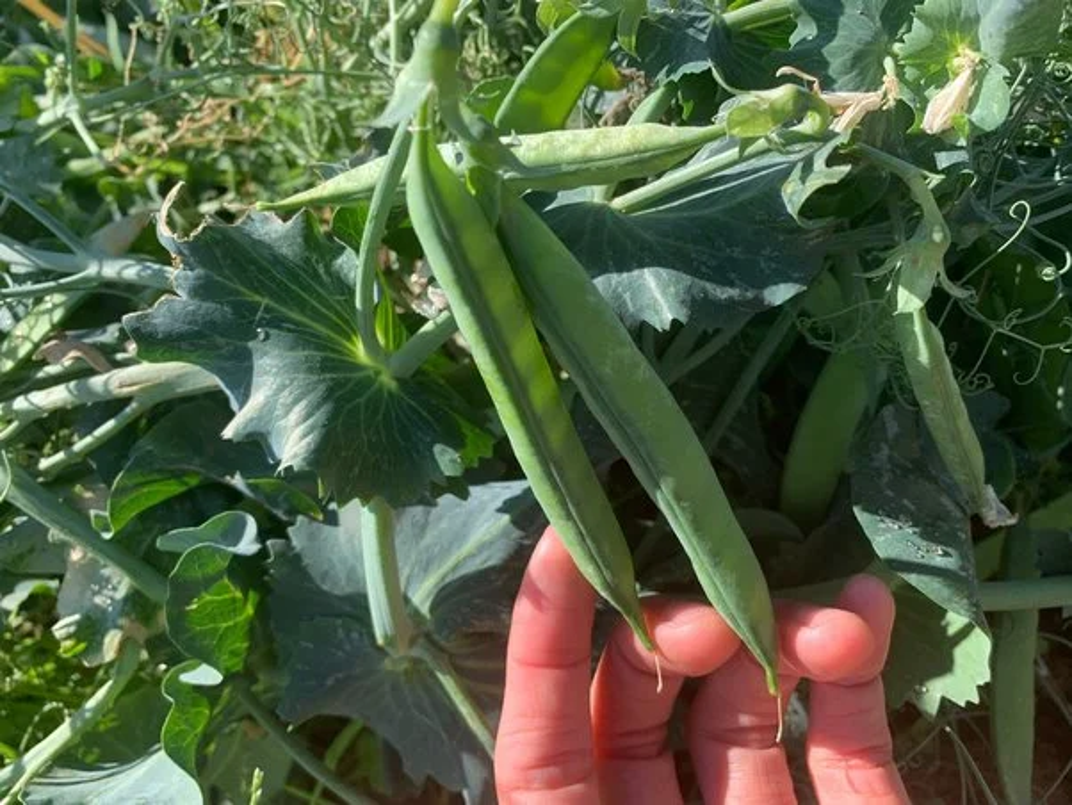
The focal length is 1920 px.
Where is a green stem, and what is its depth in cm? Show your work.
Pixel: (374, 239)
Edge pixels: (365, 353), (399, 123)
Span in the image = √((399 - 365)² + (353 - 123)²) = 232 px
Actual span ≈ 4.0 cm
Distance from the camera = focal length × actual span / span in the image = 1920 × 4.0 / 232 = 33.1 cm
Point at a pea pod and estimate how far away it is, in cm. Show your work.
Pixel: (517, 374)
Edge pixels: (414, 136), (649, 645)
Span in the image = √((649 - 414)² + (645 - 136)²) = 561 px
Actual span ≈ 9.7 cm
Distance from the camera = focal length × actual span / span in the image = 1920 × 9.7 / 561 = 33.2 cm
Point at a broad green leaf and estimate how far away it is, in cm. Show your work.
Pixel: (305, 360)
Edge pixels: (162, 232), (440, 485)
Span in the image = √((440 - 162)² + (485 - 232)²) = 376 px
Actual span ≈ 7.3 cm
Distance from the camera = focal length × actual span / span in the image = 1920 × 7.3 / 376 = 37.3 cm
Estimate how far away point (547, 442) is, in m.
0.34
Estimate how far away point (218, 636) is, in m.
0.41
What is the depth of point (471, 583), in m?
0.41
